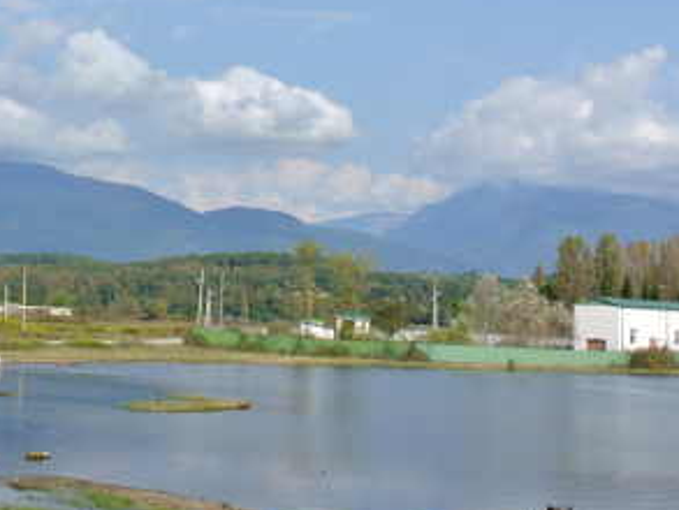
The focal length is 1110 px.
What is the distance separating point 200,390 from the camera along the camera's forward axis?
56511 millimetres

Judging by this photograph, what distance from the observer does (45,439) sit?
32033mm

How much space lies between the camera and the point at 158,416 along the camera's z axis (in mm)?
41103

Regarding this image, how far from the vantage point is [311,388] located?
6315cm

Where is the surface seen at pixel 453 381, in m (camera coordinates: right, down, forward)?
(7.27, 8.41, 77.58)

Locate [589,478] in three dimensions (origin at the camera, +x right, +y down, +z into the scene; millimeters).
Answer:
(6711, 6121, 32754)

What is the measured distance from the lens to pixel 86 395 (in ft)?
157

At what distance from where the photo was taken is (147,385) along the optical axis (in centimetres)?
5607

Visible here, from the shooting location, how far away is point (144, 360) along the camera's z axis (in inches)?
3014

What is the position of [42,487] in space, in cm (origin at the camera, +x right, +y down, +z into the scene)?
(-616, 485, 2279)

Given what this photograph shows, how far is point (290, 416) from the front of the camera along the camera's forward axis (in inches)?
1791

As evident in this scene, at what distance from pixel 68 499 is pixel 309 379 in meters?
50.0

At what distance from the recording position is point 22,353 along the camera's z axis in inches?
2770
